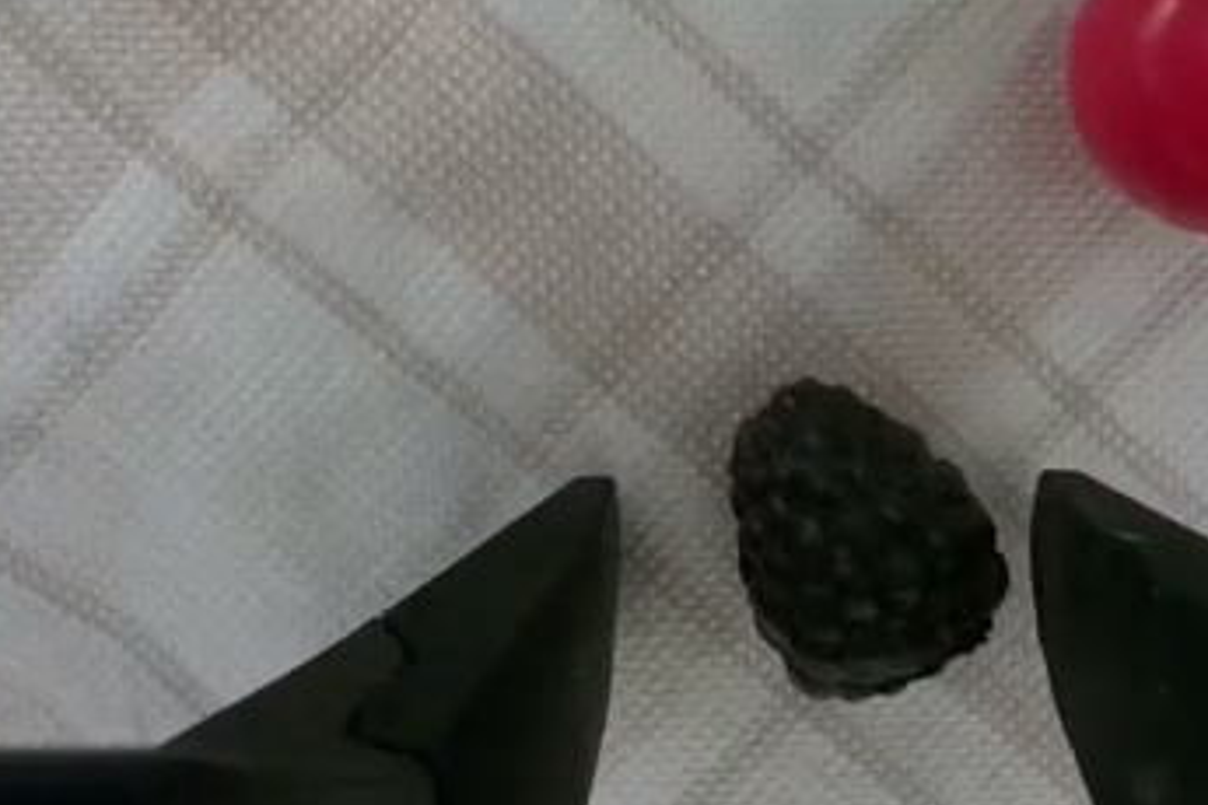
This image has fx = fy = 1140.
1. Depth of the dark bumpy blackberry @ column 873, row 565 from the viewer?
About 9.5 cm.
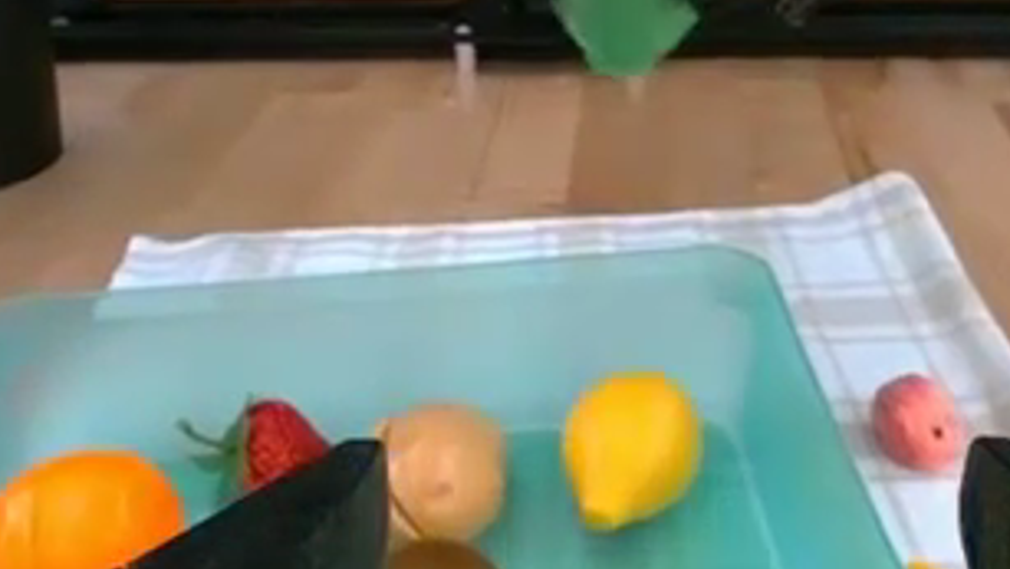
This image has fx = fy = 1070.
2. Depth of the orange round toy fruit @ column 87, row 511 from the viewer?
About 28.7 cm.
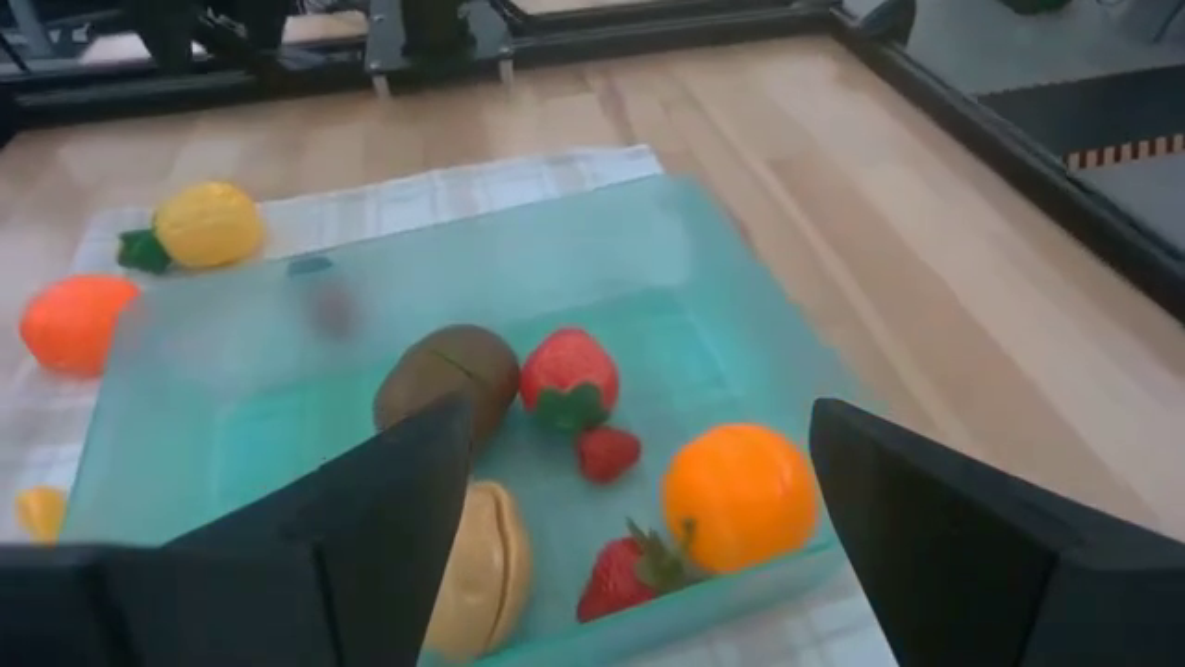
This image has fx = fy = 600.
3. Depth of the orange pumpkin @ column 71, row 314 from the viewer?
About 28.7 cm.
